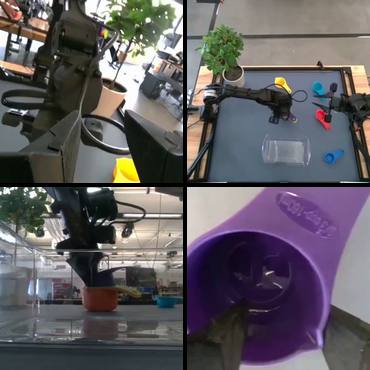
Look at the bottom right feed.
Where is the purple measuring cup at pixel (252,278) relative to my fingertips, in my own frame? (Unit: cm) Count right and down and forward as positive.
(-2.0, -0.7, 2.9)
